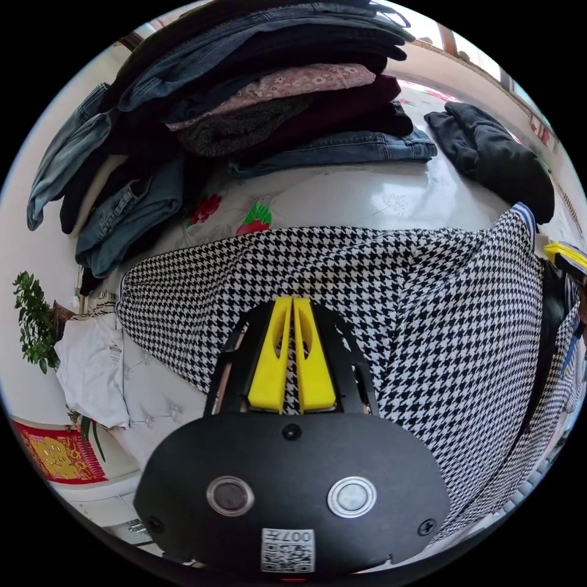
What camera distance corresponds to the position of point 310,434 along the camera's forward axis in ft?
0.148

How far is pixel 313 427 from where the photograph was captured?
0.153 ft

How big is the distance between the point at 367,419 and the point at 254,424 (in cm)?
3.9

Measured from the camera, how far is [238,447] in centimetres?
4.0

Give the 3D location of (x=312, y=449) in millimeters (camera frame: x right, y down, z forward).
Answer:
(5, 46, 41)

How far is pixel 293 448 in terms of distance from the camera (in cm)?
4.1

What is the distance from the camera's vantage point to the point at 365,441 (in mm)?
41

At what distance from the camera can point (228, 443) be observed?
4.1 centimetres

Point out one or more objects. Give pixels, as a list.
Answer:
- flowered bed sheet (367,195)
- white cloth (92,367)
- plant (33,324)
- black garment (495,153)

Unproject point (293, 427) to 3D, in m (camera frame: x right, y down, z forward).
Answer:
(-0.001, 0.043, 0.048)

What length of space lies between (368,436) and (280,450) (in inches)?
1.13

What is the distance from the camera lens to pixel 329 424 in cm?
4.7

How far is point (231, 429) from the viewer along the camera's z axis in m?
0.045
